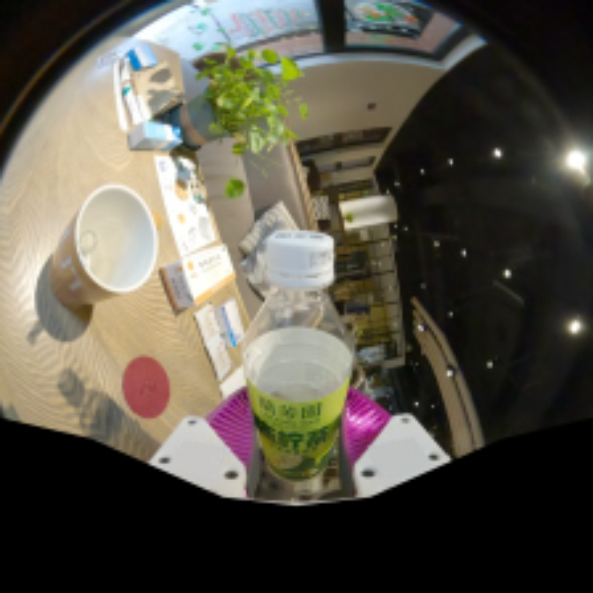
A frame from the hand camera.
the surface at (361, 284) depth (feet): 20
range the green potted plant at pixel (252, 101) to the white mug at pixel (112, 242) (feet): 1
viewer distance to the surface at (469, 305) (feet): 9
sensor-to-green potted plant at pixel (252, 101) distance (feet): 1
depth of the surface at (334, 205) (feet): 14
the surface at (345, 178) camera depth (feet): 17
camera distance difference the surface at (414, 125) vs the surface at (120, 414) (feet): 7
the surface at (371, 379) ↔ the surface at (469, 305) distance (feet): 13
